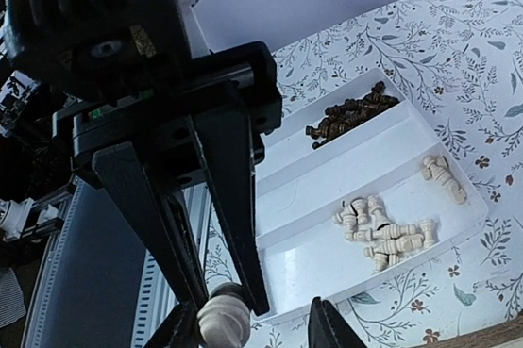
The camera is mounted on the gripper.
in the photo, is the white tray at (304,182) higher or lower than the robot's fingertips Higher
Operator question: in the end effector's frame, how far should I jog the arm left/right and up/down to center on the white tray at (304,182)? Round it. Right by 7 cm, down by 13 cm
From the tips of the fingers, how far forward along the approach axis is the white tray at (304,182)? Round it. Approximately 30 cm
